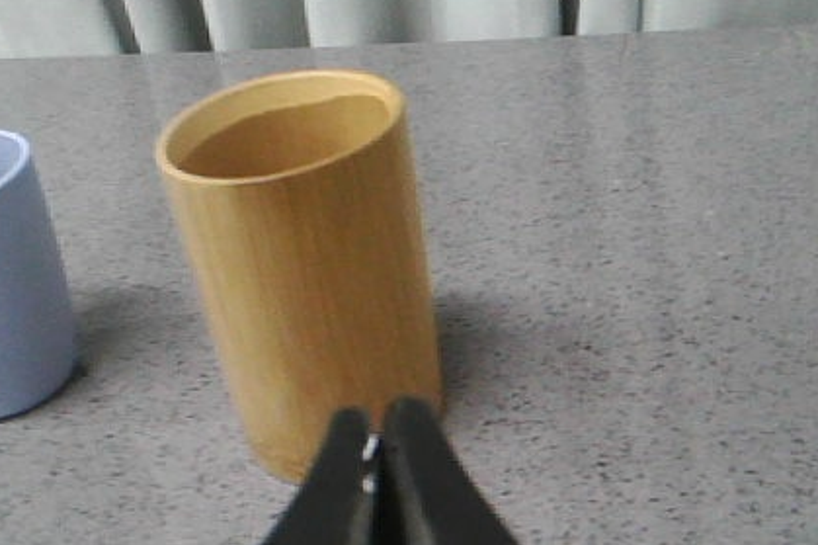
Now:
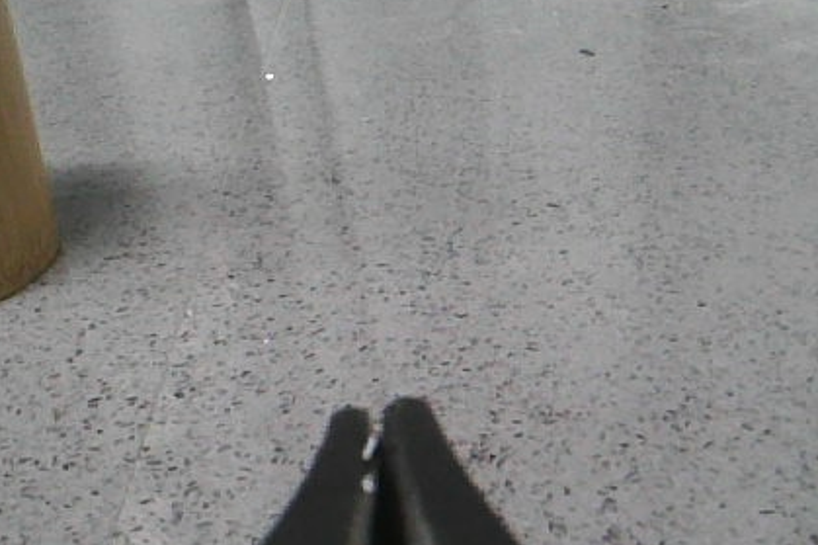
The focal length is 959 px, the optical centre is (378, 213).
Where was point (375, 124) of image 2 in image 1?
[732, 261]
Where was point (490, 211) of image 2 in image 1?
out of view
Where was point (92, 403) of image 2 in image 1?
out of view
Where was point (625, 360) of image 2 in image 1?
out of view
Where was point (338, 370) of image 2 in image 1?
out of view
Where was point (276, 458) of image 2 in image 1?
out of view
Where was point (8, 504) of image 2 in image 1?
out of view
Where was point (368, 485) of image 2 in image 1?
on the gripper
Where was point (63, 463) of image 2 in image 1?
out of view
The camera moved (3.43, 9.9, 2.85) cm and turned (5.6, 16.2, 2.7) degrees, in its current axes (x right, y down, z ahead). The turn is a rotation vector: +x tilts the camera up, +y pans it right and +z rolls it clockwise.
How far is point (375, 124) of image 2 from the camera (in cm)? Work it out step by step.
Same point in image 1: (732, 261)
Lens distortion: small
Without the rotation = (732, 261) rotated by (-5.6, -16.2, -2.7) degrees = (452, 341)
Disparity in y = 341 - 124 = 217 px
Pixels from centre = 341 - 213 = 128 px
Depth = (focal length * move down - pixels from centre * move ahead) / disparity = (959 * 9.9 - 128 * 2.85) / 217 = (9494.1 - 364.8) / 217 = 9129.3 / 217 = 42.1 cm
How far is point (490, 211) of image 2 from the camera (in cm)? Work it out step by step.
Same point in image 1: out of view, so can't triangulate
Depth ≈ 33.8 cm
